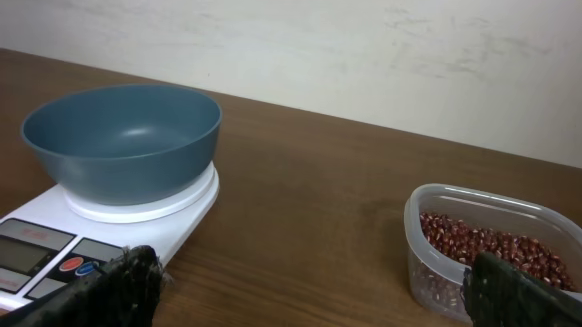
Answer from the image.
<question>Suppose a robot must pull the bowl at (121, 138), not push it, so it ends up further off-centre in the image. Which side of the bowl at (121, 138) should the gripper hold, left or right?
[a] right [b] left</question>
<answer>[b]</answer>
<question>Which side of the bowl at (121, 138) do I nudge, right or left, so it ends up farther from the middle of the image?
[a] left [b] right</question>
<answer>[b]</answer>
